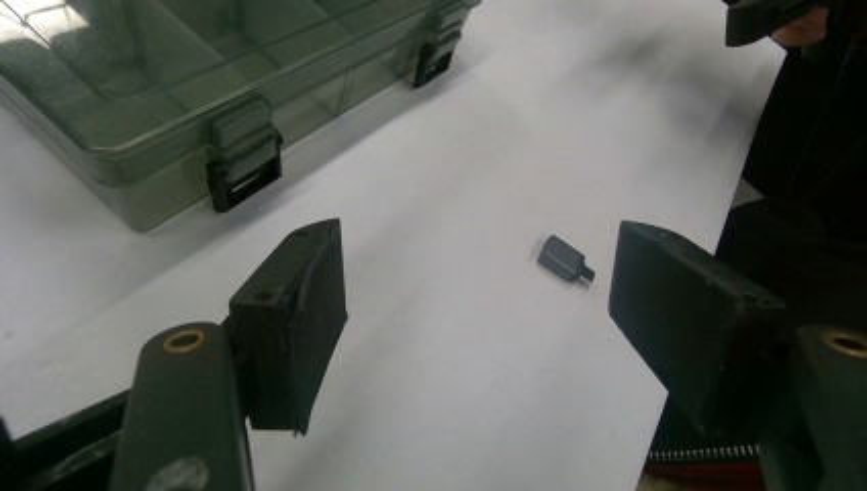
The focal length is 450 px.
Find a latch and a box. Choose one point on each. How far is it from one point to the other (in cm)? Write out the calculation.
Latch: pixel (244, 166), depth ≈ 14.6 cm
Box: pixel (164, 88), depth ≈ 12.7 cm
Offset in the image plane ≈ 2.4 cm
Depth offset = 14.6 - 12.7 = 1.9 cm
Total distance = √(offset in the image plane² + depth offset²) = √(2.4² + 1.9²) = 3.1 cm
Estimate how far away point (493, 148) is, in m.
0.229
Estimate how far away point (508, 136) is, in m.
0.237
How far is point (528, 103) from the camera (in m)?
0.258
